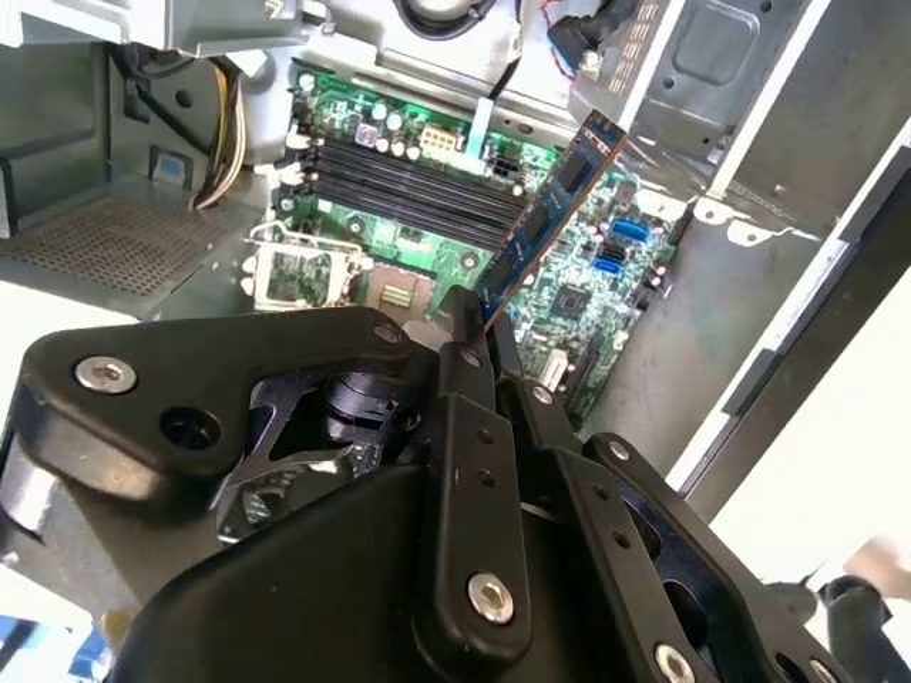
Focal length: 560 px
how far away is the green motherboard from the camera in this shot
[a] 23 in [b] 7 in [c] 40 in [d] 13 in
d
